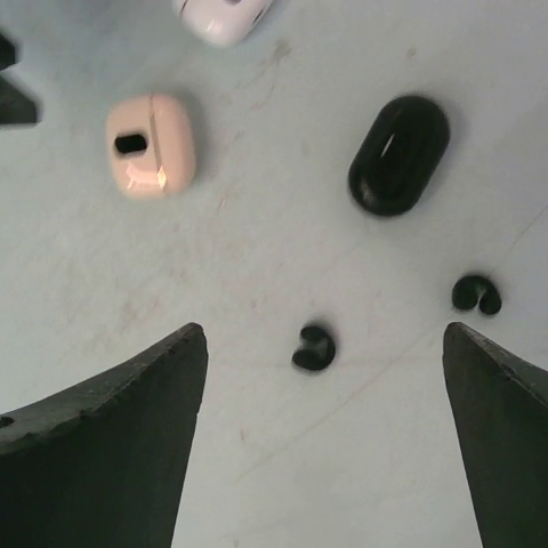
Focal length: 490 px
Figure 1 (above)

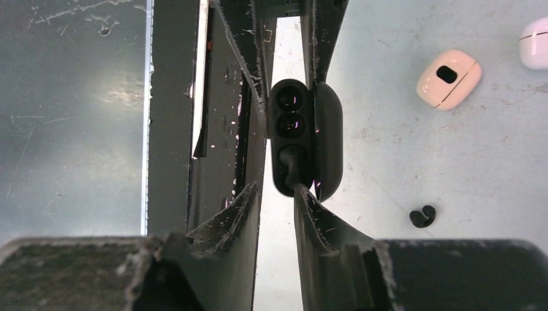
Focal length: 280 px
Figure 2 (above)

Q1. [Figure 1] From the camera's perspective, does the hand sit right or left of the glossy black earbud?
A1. left

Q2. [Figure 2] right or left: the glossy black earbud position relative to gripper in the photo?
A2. right

